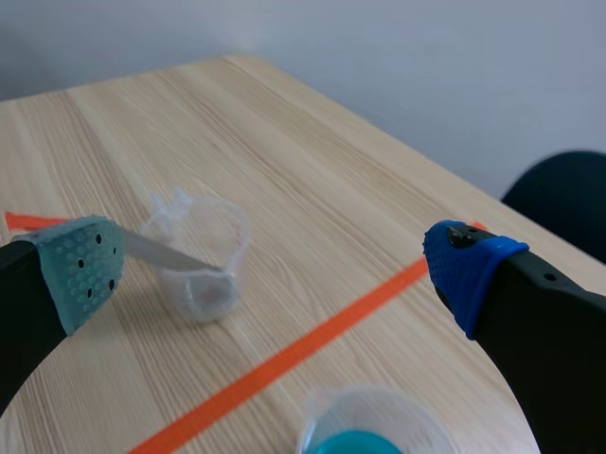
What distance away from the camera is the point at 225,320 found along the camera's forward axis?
354mm

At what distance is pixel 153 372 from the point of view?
0.313 meters

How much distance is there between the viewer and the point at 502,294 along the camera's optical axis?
0.085 meters

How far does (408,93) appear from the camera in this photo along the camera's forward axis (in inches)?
36.39

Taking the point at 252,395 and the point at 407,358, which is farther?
the point at 407,358

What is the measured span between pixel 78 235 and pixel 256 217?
0.370 m

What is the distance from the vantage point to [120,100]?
25.73 inches

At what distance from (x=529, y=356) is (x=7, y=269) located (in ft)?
0.357

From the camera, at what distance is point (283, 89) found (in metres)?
0.726

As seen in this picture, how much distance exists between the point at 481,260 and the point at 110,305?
14.33 inches

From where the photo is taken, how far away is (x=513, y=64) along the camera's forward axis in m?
0.880

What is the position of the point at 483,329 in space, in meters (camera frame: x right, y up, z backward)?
(0.044, -0.027, -0.094)

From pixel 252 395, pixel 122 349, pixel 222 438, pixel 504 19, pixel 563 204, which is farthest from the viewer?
pixel 504 19

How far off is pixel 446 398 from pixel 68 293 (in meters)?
0.312

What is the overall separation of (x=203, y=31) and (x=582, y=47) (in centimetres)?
87.8

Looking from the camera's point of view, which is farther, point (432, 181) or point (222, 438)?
point (432, 181)

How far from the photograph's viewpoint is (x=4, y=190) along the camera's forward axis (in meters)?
0.469

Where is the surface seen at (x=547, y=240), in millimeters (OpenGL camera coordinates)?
(299, -20, -459)

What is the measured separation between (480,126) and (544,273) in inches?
41.07

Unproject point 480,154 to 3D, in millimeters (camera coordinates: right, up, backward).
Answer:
(491, 201, -1054)

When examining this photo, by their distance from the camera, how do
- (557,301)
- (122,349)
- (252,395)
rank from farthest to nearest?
(122,349), (252,395), (557,301)

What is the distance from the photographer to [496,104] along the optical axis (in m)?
0.950

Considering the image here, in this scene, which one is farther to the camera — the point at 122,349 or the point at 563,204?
the point at 563,204
